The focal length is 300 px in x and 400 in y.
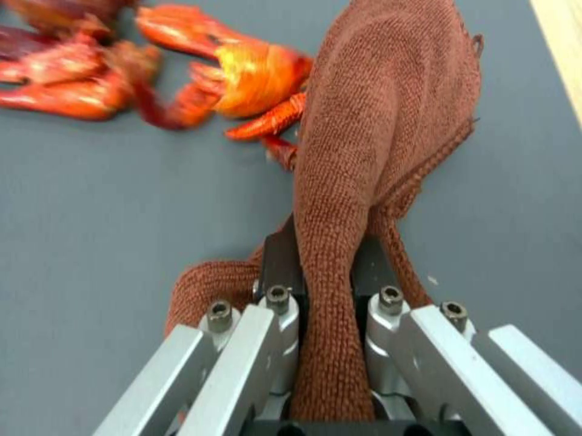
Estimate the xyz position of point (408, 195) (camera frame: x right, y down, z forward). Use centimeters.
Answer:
(5.9, -0.9, 15.1)

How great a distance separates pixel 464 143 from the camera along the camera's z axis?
0.598ft

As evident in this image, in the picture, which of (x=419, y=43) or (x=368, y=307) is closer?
(x=368, y=307)

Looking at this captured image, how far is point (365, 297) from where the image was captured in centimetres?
9.4

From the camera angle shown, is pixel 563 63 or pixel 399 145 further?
pixel 563 63

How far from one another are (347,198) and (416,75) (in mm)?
58

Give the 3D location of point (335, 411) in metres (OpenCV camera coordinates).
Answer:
(0.012, 0.041, 0.085)

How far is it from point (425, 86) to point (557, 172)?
0.113 m

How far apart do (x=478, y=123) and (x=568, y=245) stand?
70 mm

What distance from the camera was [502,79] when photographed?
194mm

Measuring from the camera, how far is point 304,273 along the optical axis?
0.100 metres

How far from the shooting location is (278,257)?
109 mm

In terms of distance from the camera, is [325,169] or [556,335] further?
[556,335]

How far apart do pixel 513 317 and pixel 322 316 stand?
12.2cm

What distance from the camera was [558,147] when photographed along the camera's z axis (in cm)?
18.2

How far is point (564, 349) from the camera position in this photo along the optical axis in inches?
5.80

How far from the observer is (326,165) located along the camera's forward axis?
0.108 metres

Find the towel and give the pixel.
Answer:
[375, 151]
